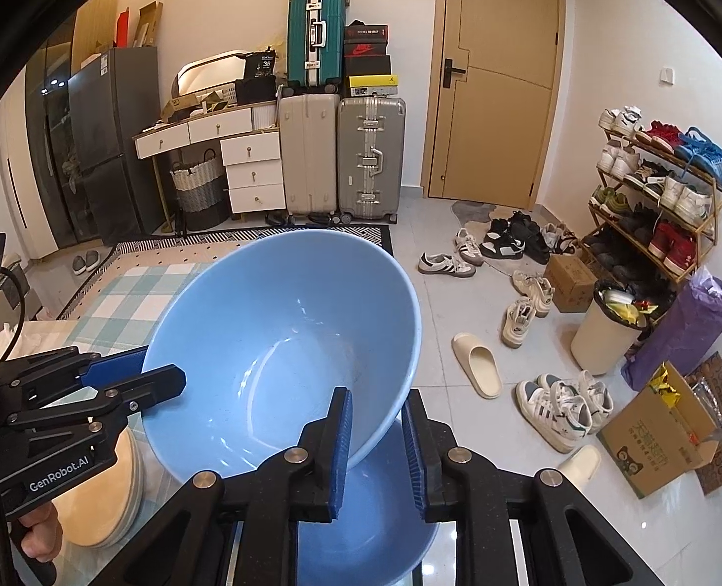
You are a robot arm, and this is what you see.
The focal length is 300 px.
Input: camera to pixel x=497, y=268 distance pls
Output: 1.566 m.
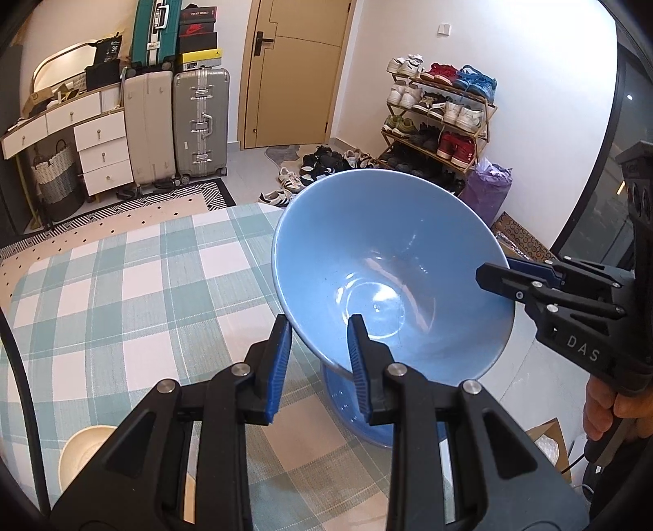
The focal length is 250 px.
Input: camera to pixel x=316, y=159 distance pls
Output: 2.439 m.
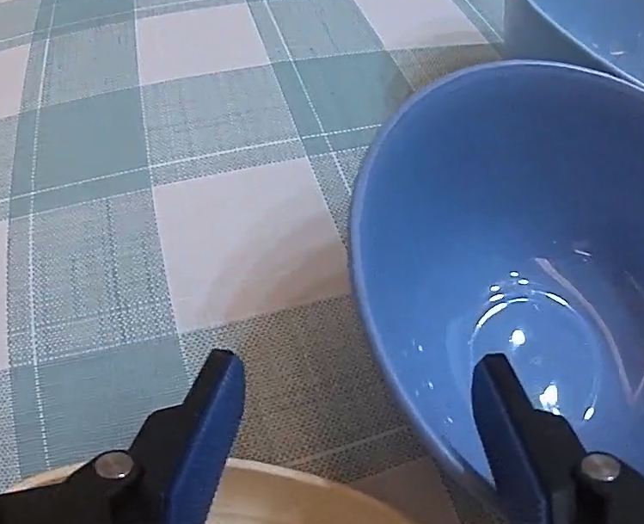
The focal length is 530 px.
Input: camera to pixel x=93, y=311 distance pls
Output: 0.243 m.
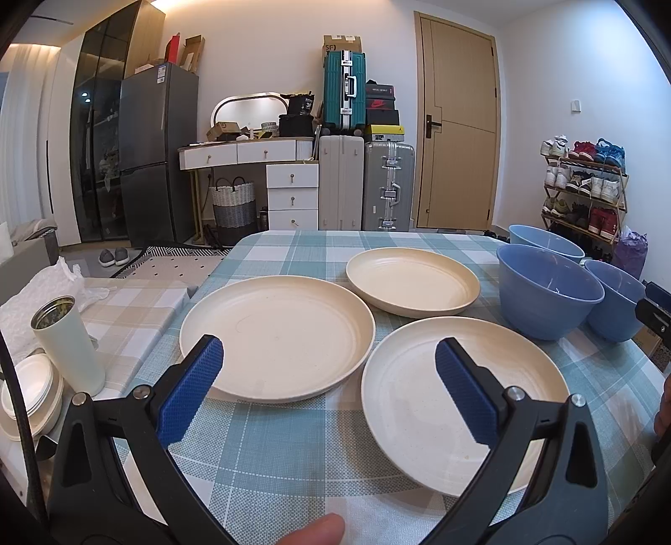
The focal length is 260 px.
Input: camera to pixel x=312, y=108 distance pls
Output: 2.201 m.
